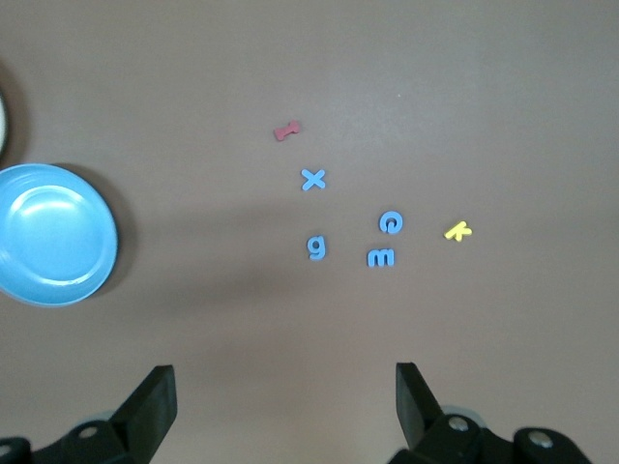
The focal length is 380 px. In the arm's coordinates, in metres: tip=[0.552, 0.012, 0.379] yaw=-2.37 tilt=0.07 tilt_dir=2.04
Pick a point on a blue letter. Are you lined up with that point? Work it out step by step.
Blue letter: at (316, 246)
Going straight down, the gripper lands at: (306, 228)
Offset right in the picture ≈ 0.014 m
Offset up in the picture ≈ -0.026 m
Picture right, in the arm's axes = (cos(yaw), sin(yaw)) = (cos(-2.37), sin(-2.37)) = (-0.717, -0.697)
Picture up, in the arm's axes = (-sin(yaw), cos(yaw)) = (0.697, -0.717)
Move = offset right · picture right + offset up · picture up = 0.014 · (-0.717, -0.697) + (-0.026) · (0.697, -0.717) = (-0.028, 0.009) m
New position = tip + move = (0.552, 0.012) + (-0.028, 0.009) = (0.524, 0.021) m
Distance to move = √((-0.028)² + 0.009²) = 0.029 m
Lined up (within 0.02 m)? 0.029 ≥ 0.02, so no
